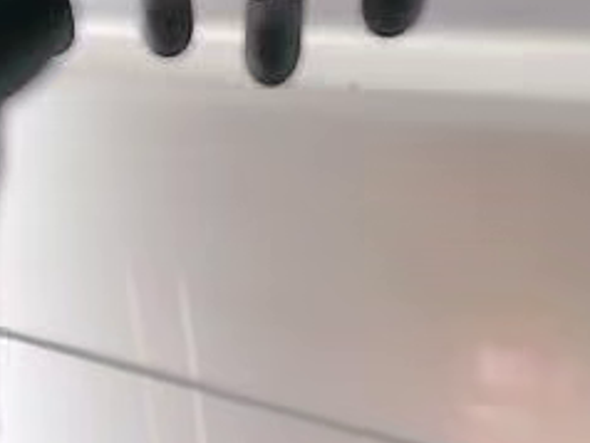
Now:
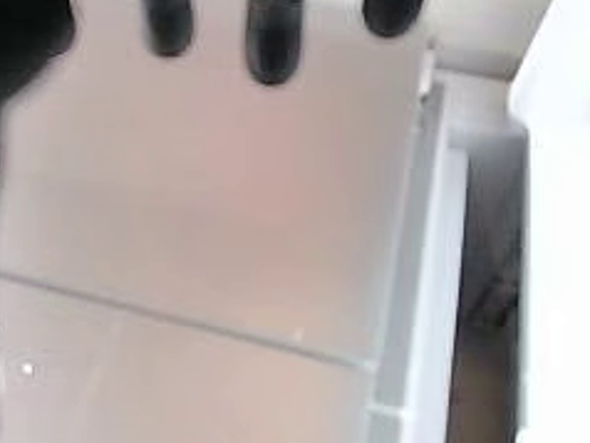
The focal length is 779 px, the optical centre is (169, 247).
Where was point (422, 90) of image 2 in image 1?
out of view
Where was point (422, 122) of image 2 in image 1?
out of view
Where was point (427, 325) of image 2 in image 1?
out of view
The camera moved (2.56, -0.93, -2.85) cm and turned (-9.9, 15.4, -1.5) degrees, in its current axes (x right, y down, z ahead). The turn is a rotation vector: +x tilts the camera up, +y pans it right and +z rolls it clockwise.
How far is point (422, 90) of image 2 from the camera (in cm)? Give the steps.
In image 1: out of view, so can't triangulate
Estimated depth: about 81.7 cm
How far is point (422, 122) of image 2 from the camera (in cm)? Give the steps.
In image 1: out of view, so can't triangulate
Estimated depth: about 82.5 cm
